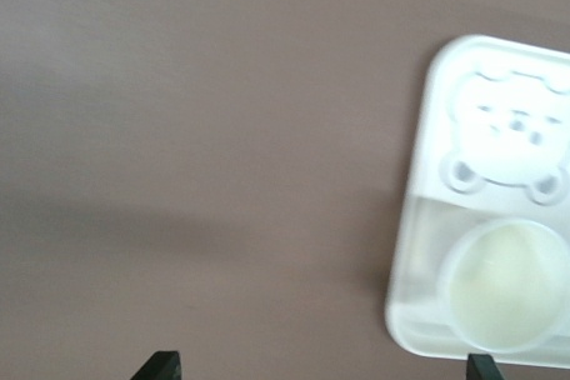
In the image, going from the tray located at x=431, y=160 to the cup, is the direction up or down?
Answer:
down
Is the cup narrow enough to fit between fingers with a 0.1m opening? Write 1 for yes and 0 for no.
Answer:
1
